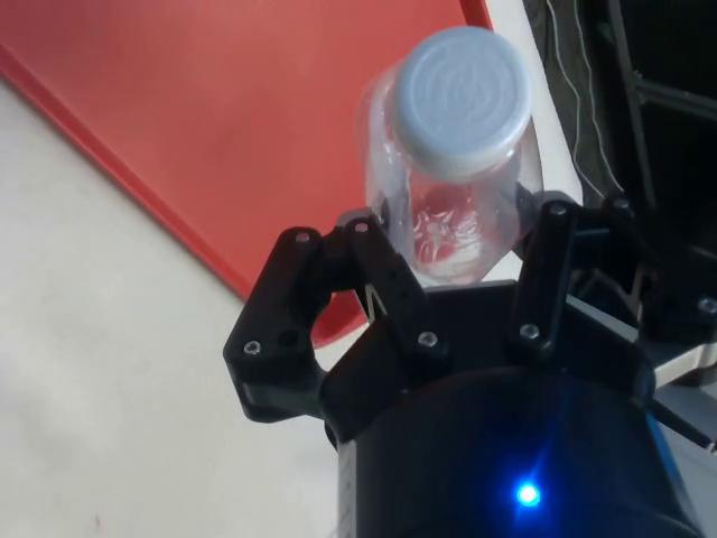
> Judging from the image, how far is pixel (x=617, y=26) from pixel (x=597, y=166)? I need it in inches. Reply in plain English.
23.3 inches or so.
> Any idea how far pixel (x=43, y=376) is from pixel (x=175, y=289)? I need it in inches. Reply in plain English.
That's roughly 3.4 inches.
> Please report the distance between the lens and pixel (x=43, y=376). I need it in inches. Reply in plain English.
Somewhere near 15.2 inches.
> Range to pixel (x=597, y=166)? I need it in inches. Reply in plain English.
Maybe 90.6 inches.
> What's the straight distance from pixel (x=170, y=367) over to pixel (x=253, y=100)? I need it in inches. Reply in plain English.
It comes to 7.0 inches.
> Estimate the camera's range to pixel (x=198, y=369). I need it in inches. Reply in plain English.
Close to 18.2 inches.
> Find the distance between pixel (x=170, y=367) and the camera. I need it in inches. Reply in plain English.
Around 17.5 inches.
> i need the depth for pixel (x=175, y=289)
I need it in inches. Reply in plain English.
Close to 16.6 inches.
